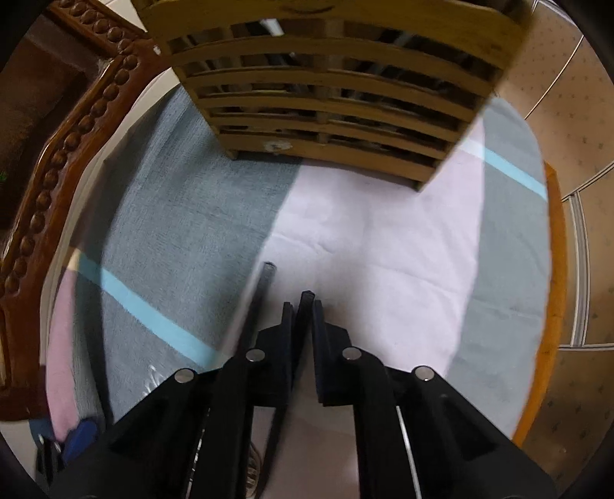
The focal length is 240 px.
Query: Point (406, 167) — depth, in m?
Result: 0.128 m
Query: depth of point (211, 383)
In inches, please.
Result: 2.8 in
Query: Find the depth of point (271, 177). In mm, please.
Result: 153 mm
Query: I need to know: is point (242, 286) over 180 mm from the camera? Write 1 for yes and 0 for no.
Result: 0
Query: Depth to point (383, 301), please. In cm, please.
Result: 12.9 cm
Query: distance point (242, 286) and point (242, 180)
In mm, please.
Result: 71 mm
